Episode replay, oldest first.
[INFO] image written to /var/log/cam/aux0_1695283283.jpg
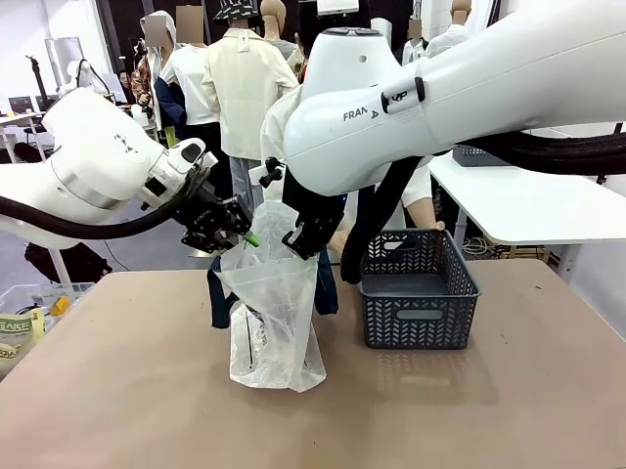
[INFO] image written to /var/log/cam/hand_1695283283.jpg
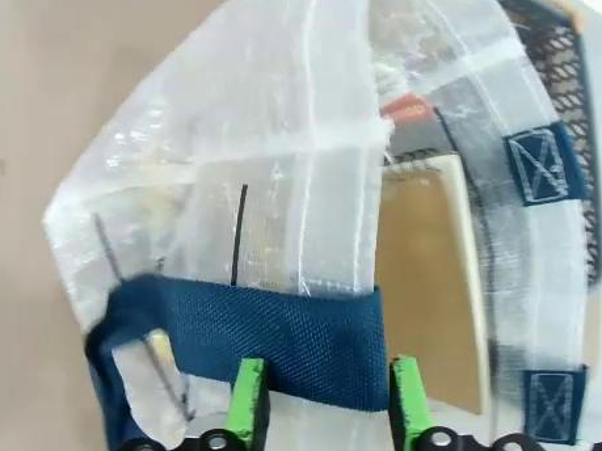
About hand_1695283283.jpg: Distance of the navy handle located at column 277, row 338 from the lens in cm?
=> 14.0 centimeters
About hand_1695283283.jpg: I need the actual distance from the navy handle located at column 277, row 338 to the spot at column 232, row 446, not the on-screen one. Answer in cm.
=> 4.6 centimeters
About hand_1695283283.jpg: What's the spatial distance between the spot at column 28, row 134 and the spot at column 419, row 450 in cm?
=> 31.3 centimeters
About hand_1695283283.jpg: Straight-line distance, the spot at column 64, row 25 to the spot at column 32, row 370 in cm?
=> 24.6 centimeters
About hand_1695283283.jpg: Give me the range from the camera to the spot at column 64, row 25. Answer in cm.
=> 30.3 centimeters
